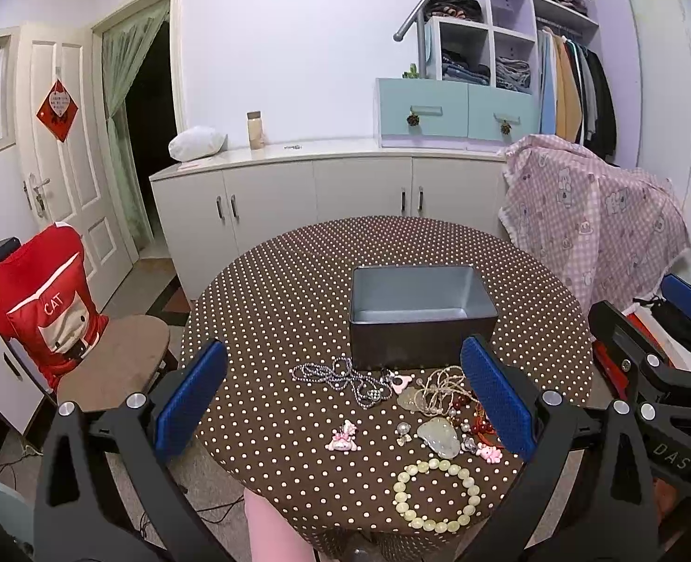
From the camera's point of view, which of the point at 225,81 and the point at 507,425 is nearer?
the point at 507,425

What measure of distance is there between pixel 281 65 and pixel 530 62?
121.1cm

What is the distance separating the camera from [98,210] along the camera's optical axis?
1.39 meters

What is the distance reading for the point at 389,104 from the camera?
0.94 meters

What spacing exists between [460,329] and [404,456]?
12.2cm

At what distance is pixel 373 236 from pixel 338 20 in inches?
49.73

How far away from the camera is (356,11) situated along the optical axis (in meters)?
0.95

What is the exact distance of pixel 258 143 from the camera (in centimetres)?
125.0

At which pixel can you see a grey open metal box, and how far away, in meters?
[420, 313], 0.344 meters

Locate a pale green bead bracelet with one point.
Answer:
(437,495)

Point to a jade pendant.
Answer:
(439,434)

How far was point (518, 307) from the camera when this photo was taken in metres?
0.34

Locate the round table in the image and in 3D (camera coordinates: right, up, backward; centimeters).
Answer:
(278,296), at (-9.2, -2.2, -39.0)

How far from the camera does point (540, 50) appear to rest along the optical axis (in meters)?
0.72

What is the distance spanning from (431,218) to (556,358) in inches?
35.85

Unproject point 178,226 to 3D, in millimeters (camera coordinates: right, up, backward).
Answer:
(-760, 236, -1144)

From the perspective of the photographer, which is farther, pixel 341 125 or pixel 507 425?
pixel 341 125

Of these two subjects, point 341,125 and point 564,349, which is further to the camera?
point 341,125

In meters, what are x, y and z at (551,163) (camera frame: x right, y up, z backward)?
(0.713, 0.386, -0.744)

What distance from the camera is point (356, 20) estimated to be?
0.97 m

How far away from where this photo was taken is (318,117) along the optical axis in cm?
128.3

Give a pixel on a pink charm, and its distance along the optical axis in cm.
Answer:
[343,439], 21.7 cm

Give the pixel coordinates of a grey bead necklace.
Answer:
(343, 378)
